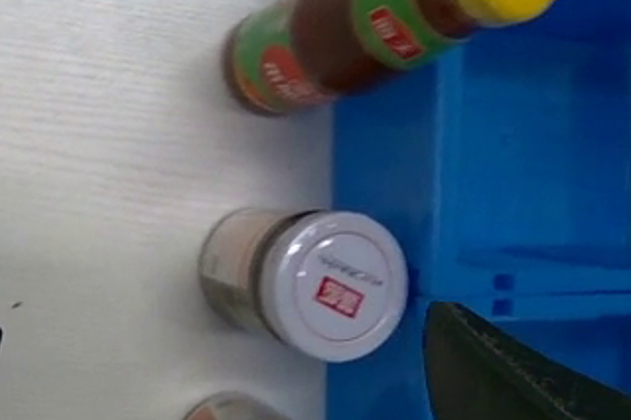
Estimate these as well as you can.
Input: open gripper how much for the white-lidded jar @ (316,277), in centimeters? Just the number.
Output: 5.5
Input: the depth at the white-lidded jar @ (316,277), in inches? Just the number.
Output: 12.2
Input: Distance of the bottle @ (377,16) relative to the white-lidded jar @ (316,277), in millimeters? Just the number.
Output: 103
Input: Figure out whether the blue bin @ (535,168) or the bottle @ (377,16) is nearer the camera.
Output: bottle
